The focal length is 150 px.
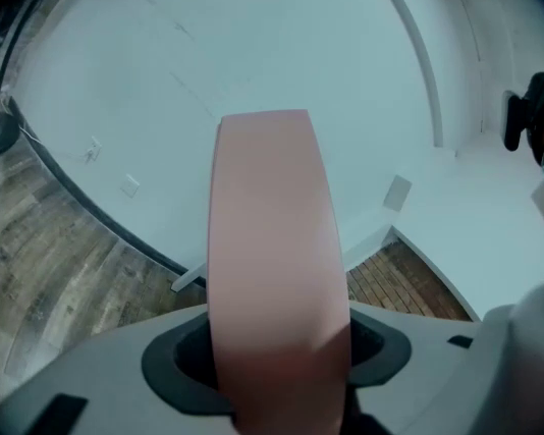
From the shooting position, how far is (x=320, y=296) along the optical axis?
0.069 metres

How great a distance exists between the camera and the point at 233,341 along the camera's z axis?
6.3 cm

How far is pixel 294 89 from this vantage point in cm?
55.0

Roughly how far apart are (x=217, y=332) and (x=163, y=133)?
76.8cm

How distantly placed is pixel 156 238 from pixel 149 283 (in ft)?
0.932

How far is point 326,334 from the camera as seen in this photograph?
61 mm

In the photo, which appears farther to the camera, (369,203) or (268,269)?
(369,203)

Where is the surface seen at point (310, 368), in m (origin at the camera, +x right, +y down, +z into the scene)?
(0.019, 0.077, 0.057)

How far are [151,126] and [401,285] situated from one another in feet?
5.109

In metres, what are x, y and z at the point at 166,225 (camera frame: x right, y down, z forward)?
(-0.584, 0.038, 0.765)

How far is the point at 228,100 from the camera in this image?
1.759 ft

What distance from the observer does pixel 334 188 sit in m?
0.841

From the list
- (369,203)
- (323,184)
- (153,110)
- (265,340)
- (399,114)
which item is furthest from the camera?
(369,203)

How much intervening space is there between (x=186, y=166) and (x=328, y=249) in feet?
2.426

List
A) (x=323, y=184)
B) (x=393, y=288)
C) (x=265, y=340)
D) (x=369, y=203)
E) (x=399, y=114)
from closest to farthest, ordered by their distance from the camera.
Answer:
(x=265, y=340) < (x=323, y=184) < (x=399, y=114) < (x=393, y=288) < (x=369, y=203)

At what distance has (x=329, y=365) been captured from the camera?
0.185 ft

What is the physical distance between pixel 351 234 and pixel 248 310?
1071 mm

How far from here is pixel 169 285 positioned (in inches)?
34.07

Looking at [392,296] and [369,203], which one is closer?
[392,296]

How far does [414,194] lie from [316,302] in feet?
4.207

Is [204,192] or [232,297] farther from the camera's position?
[204,192]

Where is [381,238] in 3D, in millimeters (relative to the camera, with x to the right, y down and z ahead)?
(771, 142, 936)

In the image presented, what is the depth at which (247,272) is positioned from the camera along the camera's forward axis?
7.6 centimetres
